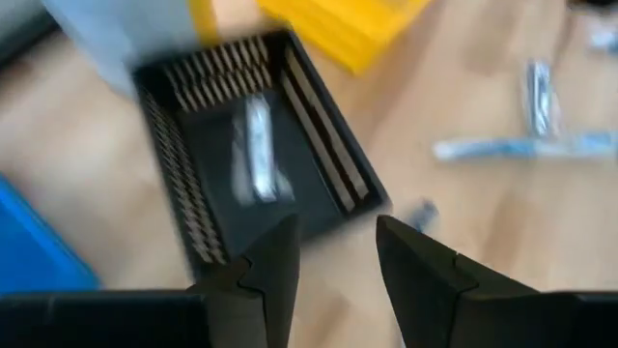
Query: Please give the horizontal and the vertical move that line up the jaws with the yellow bin at [351, 27]. Measure in millimeters.
Result: Adjust 19 millimetres to the right and 81 millimetres up.
Query: In the direction the gripper is pointing, how far off is the yellow bin at [351, 27]? Measure in millimeters.
Result: Estimated 162 millimetres.
Query: State the gripper-frame displacement from the fingertips to the small black bin at [196, 85]. Measure in millimeters.
Result: That's 96 millimetres to the left, 40 millimetres up and 144 millimetres forward.
